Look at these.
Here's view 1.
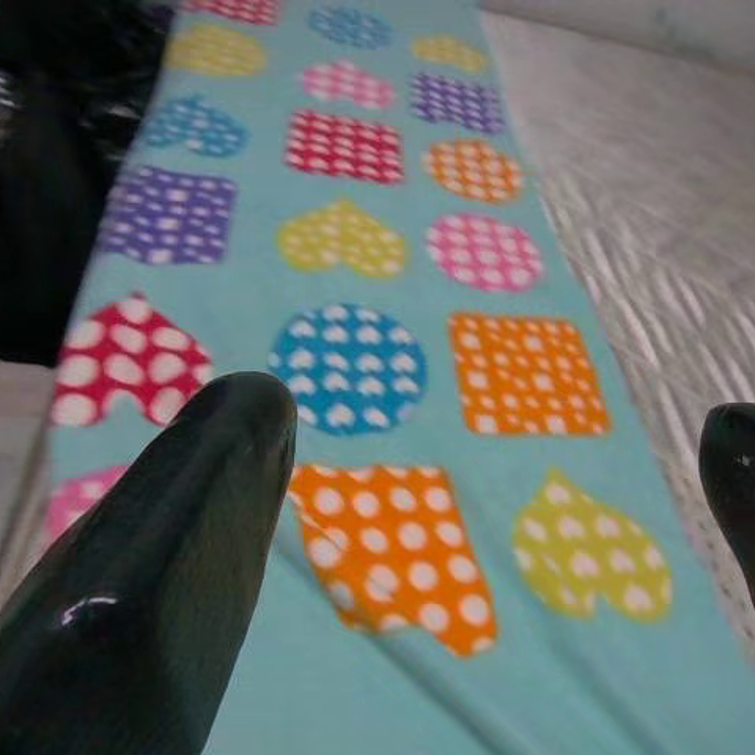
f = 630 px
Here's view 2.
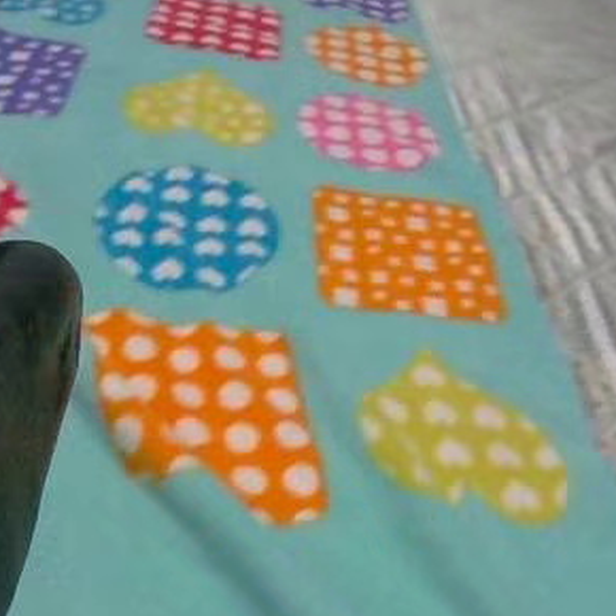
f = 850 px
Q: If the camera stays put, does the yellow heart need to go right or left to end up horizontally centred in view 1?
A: left
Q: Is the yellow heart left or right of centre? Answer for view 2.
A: right
